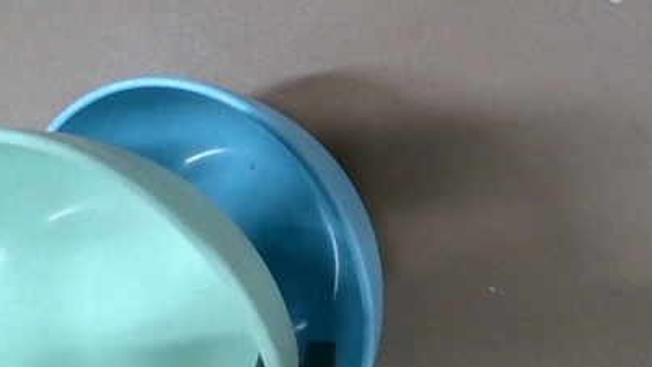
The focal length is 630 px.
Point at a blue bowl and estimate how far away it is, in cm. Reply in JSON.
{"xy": [279, 224], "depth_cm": 20.5}
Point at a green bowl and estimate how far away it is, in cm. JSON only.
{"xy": [25, 323], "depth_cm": 17.5}
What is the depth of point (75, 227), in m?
0.173
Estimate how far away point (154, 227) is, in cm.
17.1
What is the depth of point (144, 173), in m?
0.132
